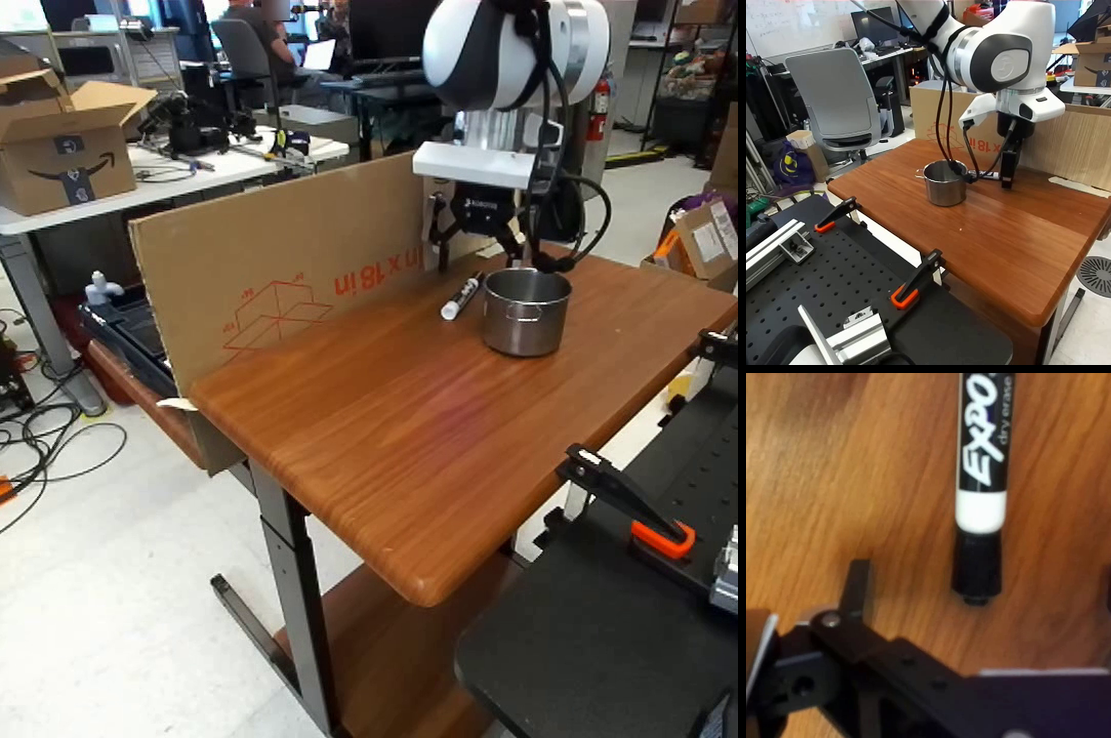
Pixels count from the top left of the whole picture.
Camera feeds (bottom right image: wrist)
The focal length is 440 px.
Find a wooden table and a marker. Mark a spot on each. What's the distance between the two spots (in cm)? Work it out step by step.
Wooden table: at (820, 481), depth ≈ 15.5 cm
Marker: at (985, 427), depth ≈ 13.7 cm
Offset in the image plane ≈ 5.7 cm
Depth offset = 15.5 - 13.7 = 1.8 cm
Distance = √(offset in the image plane² + depth offset²) = √(5.7² + 1.8²) = 6.0 cm
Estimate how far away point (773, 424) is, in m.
0.15
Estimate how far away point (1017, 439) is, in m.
0.15
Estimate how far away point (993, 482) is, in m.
0.14
